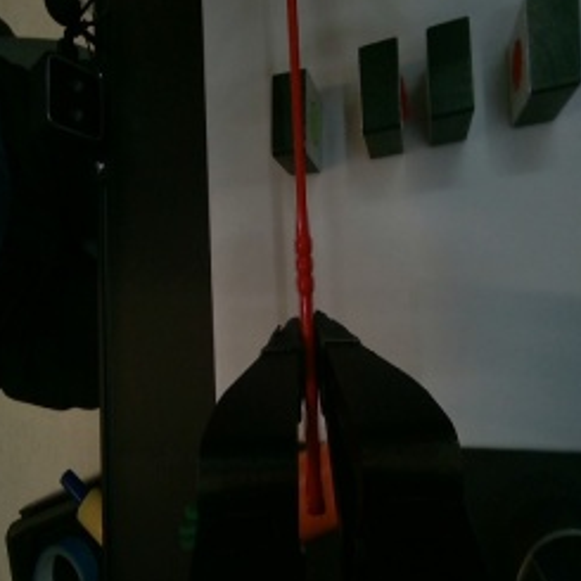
<question>What distance separates the surface at [202, 525] from the camera (inches)?</question>
<answer>About 2.7in from the camera.</answer>
<question>the depth at the surface at [257, 430] (inches)?</question>
<answer>3.0in from the camera.</answer>
<question>The surface at [214, 112] — depth (inches)?</question>
<answer>About 10.8in from the camera.</answer>
<question>What's the depth of the surface at [570, 281] in this frame (inches)?</question>
<answer>It's about 7.6in away.</answer>
